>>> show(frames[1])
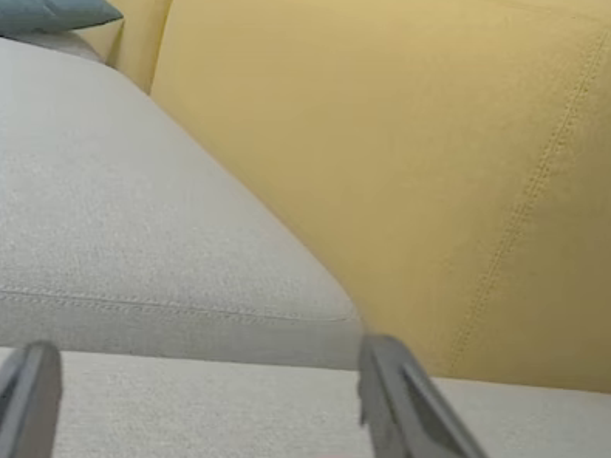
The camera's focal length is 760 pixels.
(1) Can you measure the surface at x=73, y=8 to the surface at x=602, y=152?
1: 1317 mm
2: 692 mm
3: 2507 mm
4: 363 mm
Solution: 1
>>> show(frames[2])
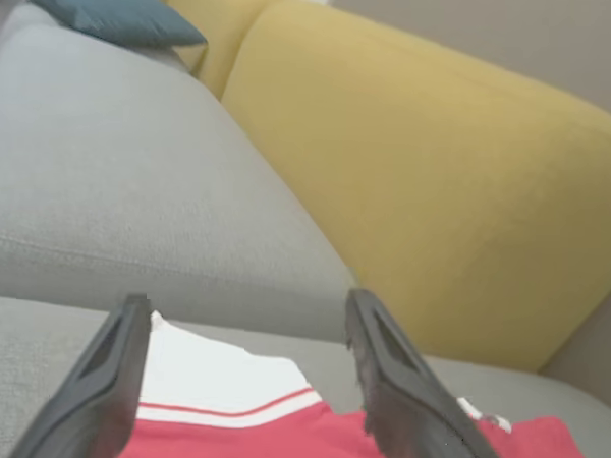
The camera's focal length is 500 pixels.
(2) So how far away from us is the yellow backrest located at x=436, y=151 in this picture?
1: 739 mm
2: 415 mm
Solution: 1
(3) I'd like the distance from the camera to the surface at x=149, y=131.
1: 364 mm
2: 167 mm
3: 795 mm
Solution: 3
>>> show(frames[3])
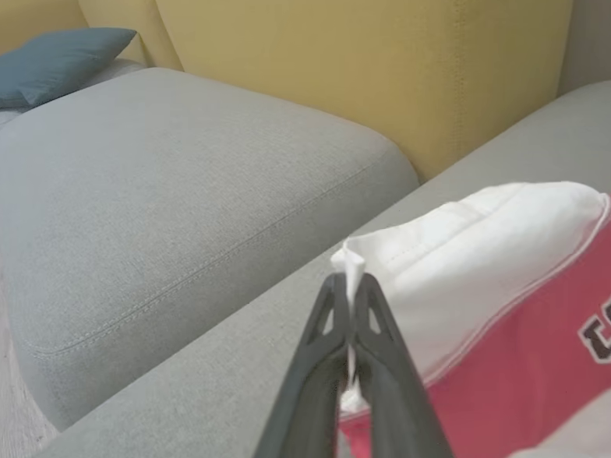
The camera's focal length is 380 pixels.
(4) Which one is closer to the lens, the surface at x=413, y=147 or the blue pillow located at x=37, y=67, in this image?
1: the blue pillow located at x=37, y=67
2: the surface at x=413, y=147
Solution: 2
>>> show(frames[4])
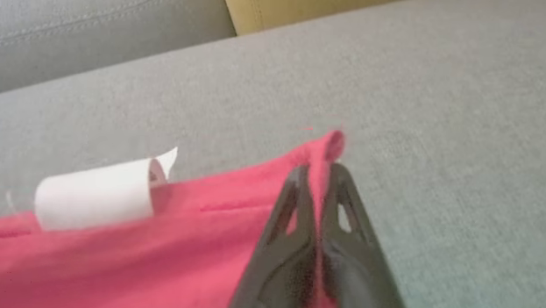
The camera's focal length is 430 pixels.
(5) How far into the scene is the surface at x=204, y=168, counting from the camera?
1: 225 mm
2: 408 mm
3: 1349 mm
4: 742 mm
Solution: 1
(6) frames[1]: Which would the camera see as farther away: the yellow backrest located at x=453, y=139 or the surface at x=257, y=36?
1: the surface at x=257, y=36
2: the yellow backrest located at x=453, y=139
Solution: 1
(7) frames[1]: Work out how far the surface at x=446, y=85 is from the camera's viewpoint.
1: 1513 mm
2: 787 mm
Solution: 2
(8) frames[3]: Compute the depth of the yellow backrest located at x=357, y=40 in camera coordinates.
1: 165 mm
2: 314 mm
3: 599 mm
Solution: 3
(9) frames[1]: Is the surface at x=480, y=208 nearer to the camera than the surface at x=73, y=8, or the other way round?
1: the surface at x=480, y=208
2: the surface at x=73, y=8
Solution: 1
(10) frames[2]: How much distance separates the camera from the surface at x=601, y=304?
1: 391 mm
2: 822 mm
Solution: 2
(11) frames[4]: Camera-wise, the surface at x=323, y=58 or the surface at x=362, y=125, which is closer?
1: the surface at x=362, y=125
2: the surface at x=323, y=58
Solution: 1
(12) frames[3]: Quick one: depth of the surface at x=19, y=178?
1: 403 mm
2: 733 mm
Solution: 2
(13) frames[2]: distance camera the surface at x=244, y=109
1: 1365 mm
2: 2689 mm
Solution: 1
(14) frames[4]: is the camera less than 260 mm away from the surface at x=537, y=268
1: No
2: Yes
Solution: 2
